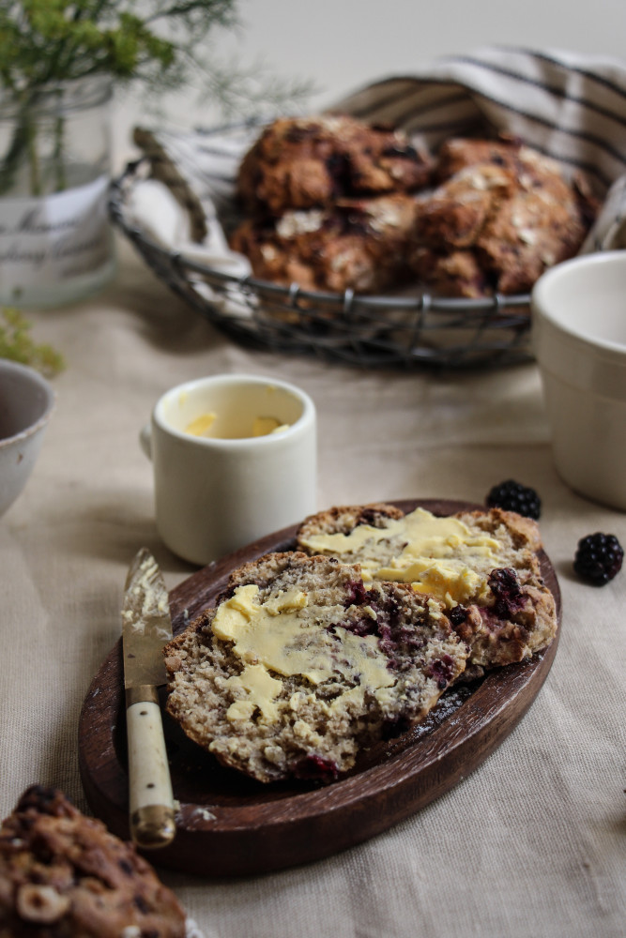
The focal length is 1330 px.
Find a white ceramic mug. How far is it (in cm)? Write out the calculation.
Location: (230, 462)
Opposite edges: (175, 552), (279, 382)
Span in the image = sqrt((279 - 175)^2 + (552 - 382)^2) = 199 px
Real span ≈ 7.6 cm
Distance from the camera = focal length * real span / span in the image = 1330 * 7.6 / 199 = 50.8 cm
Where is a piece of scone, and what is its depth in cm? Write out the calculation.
Location: (309, 667)
Opposite edges: (168, 695), (455, 636)
Span in the image = sqrt((455 - 168)^2 + (695 - 636)^2) = 293 px
Real span ≈ 9.1 cm
Distance from the camera = focal length * real span / span in the image = 1330 * 9.1 / 293 = 41.3 cm
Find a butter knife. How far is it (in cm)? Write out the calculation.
Location: (145, 700)
Opposite edges: (142, 548), (150, 846)
Span in the image = sqrt((150 - 142)^2 + (846 - 548)^2) = 298 px
Real span ≈ 9.2 cm
Distance from the camera = focal length * real span / span in the image = 1330 * 9.2 / 298 = 41.1 cm
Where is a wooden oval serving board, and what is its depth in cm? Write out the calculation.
Location: (297, 811)
Opposite edges: (86, 793), (526, 710)
Span in the image = sqrt((526 - 86)^2 + (793 - 710)^2) = 448 px
Real span ≈ 13.3 cm
Distance from the camera = focal length * real span / span in the image = 1330 * 13.3 / 448 = 39.5 cm
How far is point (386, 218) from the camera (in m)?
0.650
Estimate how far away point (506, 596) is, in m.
0.431
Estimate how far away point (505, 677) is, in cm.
42.7
